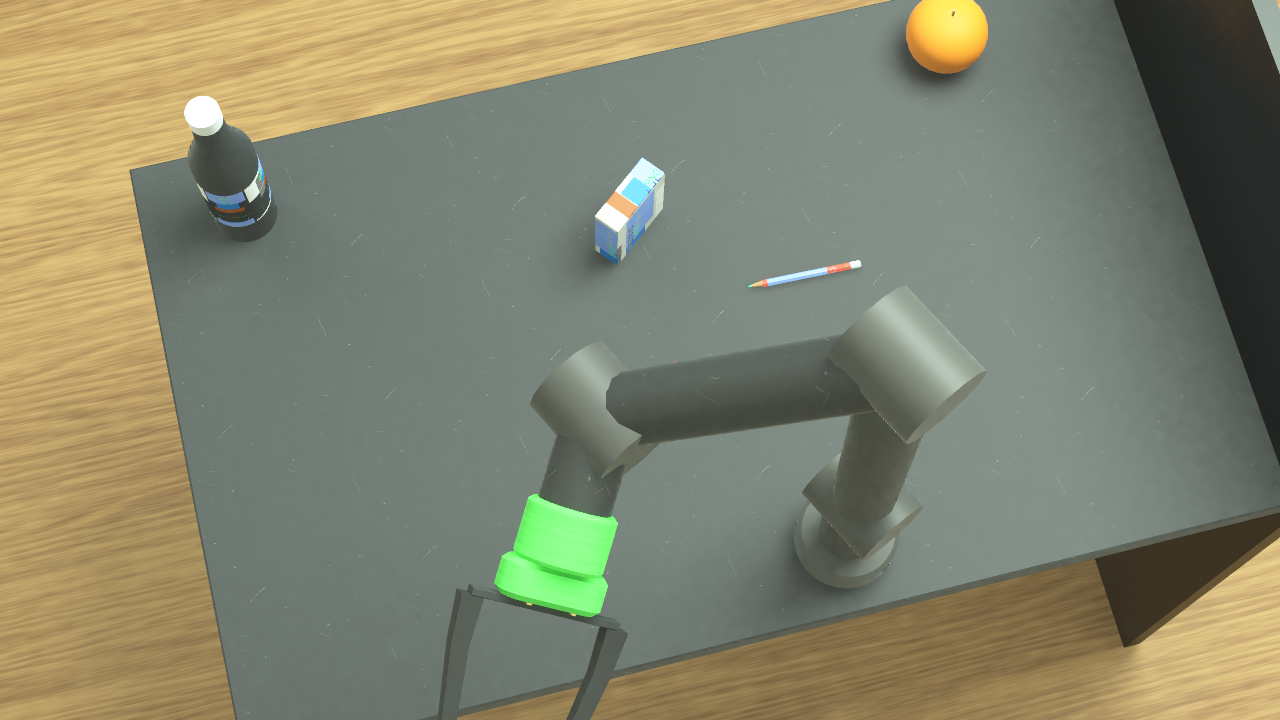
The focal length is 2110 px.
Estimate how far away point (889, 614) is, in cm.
261.2
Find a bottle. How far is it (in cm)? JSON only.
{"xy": [229, 173], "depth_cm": 187.6}
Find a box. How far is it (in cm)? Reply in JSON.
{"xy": [629, 211], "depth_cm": 193.7}
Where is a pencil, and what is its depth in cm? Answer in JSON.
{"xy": [807, 274], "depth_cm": 200.8}
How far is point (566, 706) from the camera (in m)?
2.571
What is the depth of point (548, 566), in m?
1.486
